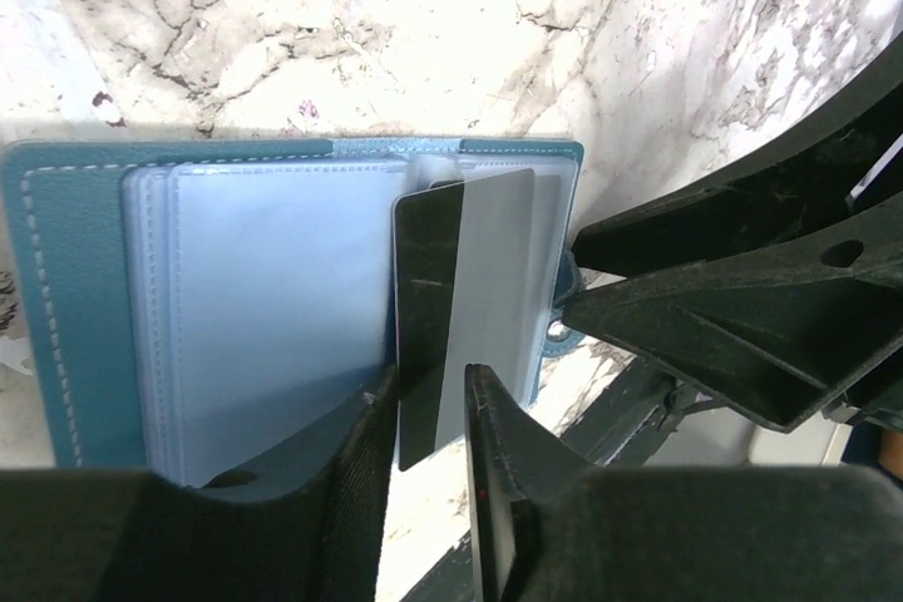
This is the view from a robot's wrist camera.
Measured along the approach axis, the fingertips are short of the credit cards at (x=485, y=289) by 2.9 cm.
The Euclidean distance from the gripper fingertips to the open card holder at (x=59, y=314) is 8.6 cm.
With the gripper as reference, the credit cards at (x=485, y=289) sits to the right.
